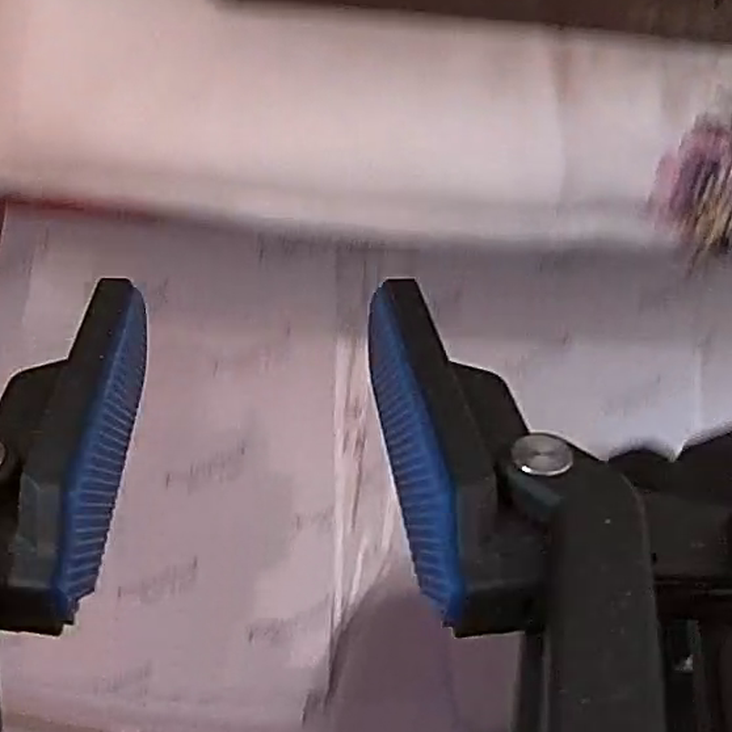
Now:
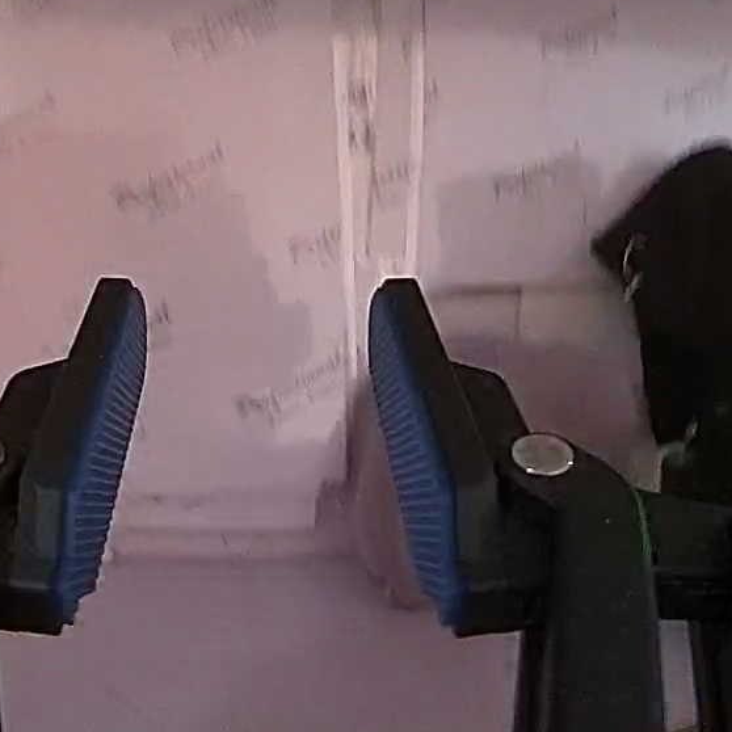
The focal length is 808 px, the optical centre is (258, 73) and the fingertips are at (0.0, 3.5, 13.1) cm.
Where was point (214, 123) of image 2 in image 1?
[241, 427]
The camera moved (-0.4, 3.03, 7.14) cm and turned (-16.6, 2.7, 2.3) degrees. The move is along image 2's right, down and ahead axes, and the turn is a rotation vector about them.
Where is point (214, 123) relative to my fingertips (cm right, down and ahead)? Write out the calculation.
Match in image 1: (241, 427)
Lens distortion: too large to triangulate
Depth by eye ≈ 22.1 cm
Right of the camera = (x - centre x) · depth / focal length = (214 - 258) · 22.1 / 808 = -1.2 cm
Down from the camera = (y - centre y) · depth / focal length = (123 - 73) · 22.1 / 808 = 1.4 cm
Offset = (right, down, depth) - fingertips = (-1.2, 1.4, 22.1) - (0.0, 3.5, 13.1) = (-1.2, -2.1, 9.0) cm
Between the fingers? no
